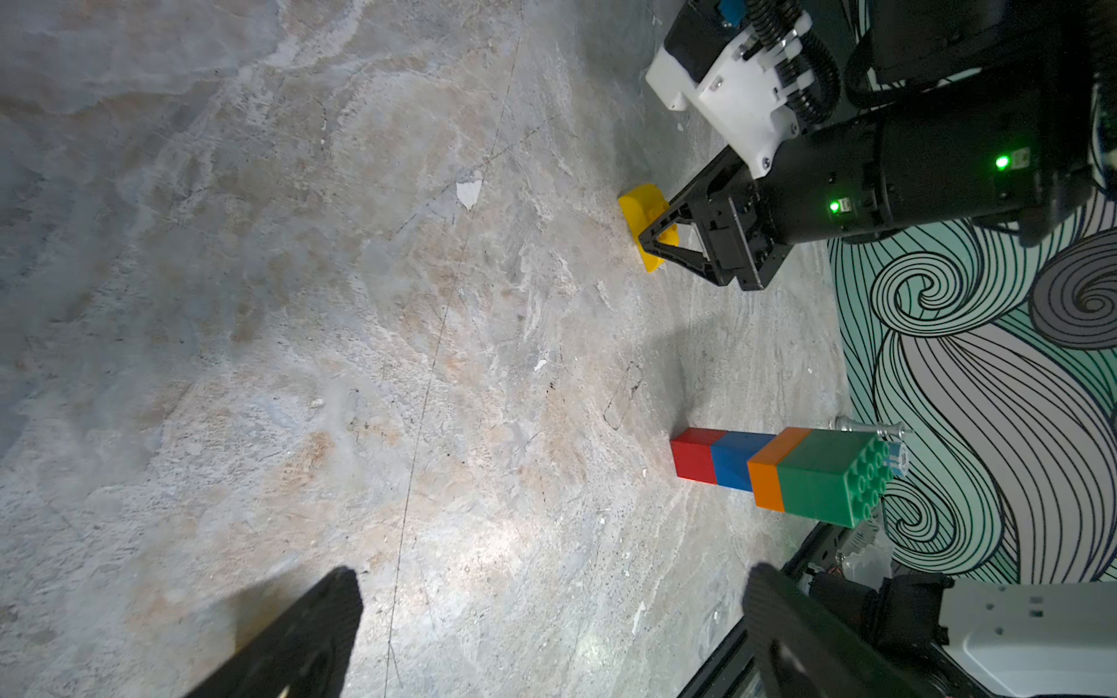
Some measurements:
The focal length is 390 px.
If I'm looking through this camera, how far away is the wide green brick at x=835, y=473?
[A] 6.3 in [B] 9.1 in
B
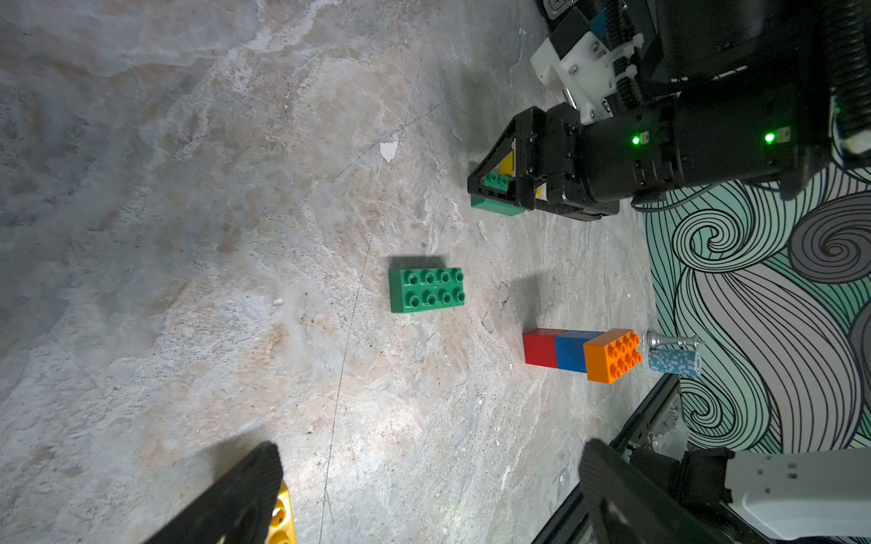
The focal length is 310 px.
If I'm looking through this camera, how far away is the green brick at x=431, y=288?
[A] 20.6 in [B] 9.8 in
B
